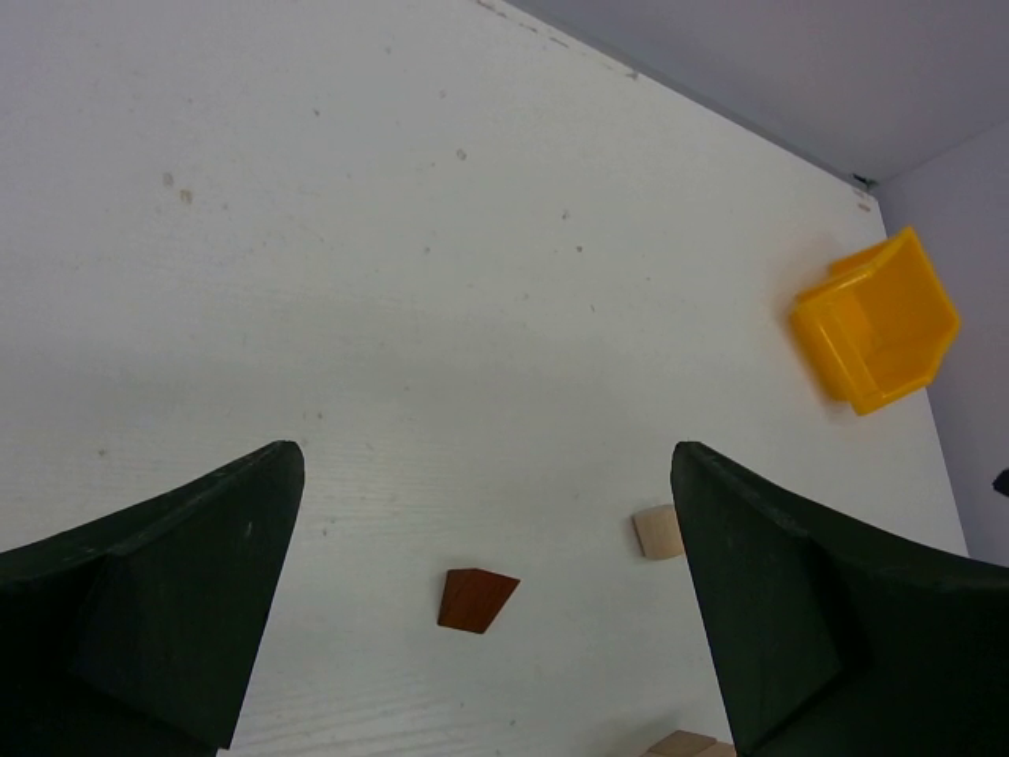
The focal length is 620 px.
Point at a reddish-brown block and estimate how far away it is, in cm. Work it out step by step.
Pixel: (475, 595)
Edges: (444, 594), (501, 606)
Size in pixels = √((501 − 444)² + (606 − 594)²) = 58 px
Physical size ≈ 3.2 cm
Distance from the camera = focal length × physical size / size in pixels = 620 × 3.2 / 58 = 34.2 cm
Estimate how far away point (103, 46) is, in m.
0.305
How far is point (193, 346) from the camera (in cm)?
29.2
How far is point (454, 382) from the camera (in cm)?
36.9
